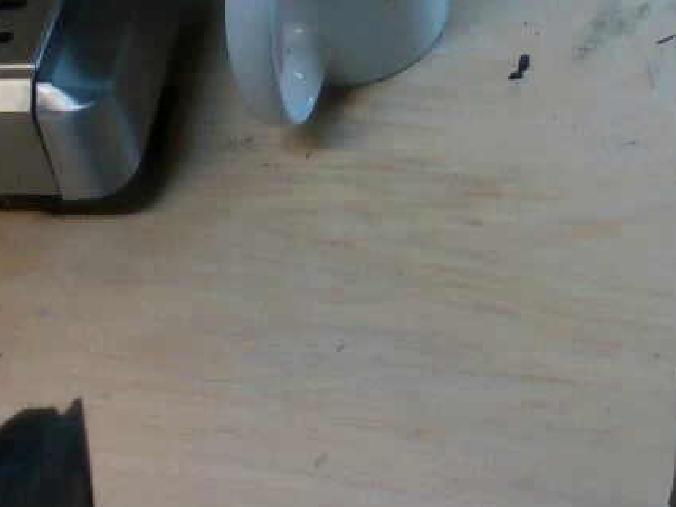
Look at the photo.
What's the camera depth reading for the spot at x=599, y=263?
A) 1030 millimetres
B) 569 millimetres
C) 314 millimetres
C
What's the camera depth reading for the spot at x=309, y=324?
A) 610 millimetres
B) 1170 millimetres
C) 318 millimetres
C
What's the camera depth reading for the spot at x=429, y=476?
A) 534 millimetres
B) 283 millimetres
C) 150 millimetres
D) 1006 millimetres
B
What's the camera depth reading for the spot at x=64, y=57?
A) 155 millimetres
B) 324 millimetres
B
